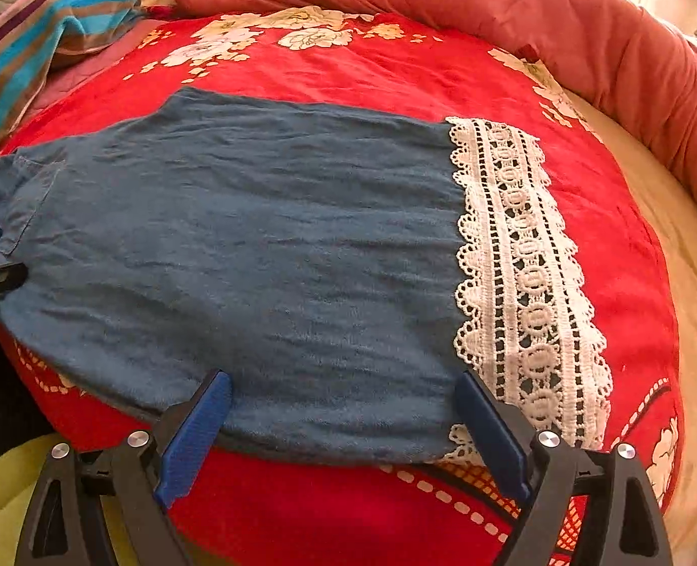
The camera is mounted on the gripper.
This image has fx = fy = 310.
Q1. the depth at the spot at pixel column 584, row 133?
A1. 0.238 metres

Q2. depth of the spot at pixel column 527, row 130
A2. 0.221 metres

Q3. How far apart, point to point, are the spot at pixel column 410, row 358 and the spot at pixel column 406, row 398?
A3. 0.016 metres

